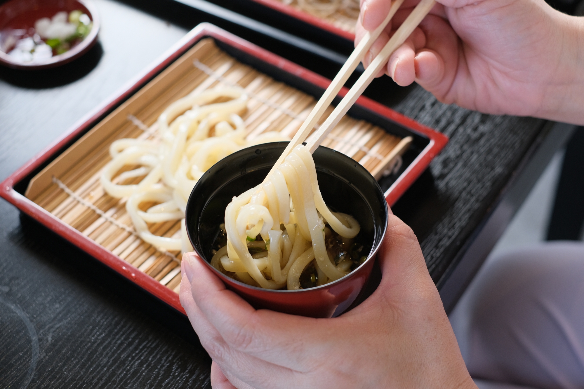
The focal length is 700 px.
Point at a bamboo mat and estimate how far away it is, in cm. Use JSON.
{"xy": [140, 118], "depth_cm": 46.1}
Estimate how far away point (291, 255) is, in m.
0.320
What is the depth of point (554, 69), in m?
0.403
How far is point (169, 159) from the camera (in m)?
0.420
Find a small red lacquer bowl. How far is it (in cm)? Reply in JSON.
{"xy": [336, 196], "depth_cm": 33.3}
